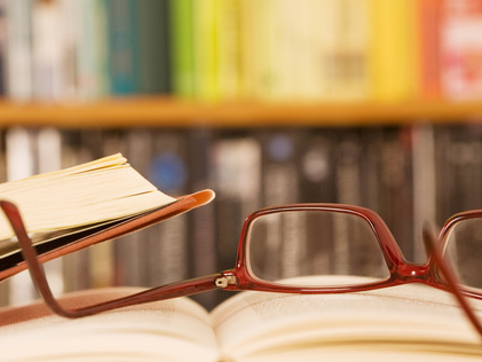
estimated depth of the eyeglass temple arm at pixel 107,305 (cm):
33.1
